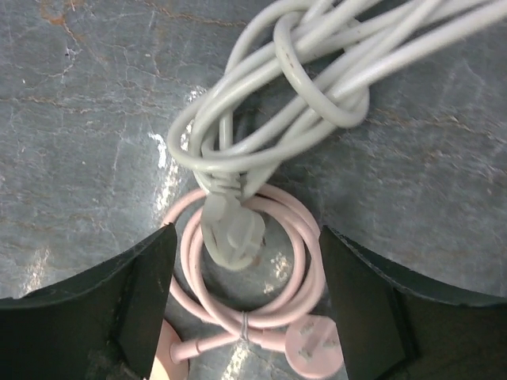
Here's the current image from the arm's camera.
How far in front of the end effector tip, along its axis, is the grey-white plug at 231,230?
Approximately 0.007 metres.
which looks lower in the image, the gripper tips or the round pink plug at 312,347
The round pink plug at 312,347 is lower in the image.
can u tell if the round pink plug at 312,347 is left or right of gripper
Should be right.
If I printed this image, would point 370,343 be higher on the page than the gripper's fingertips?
No.
